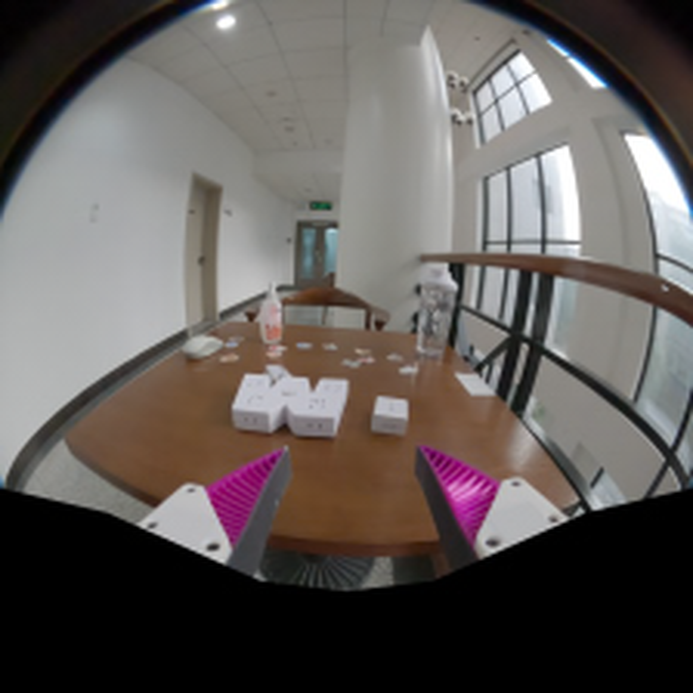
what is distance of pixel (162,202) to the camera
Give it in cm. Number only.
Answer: 200.6
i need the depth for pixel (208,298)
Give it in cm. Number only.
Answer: 361.2
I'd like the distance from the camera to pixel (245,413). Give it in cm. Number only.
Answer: 30.9
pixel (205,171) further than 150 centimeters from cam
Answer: Yes.
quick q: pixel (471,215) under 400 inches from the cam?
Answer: Yes.
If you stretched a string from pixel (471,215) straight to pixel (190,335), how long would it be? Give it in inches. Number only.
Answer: 241.2
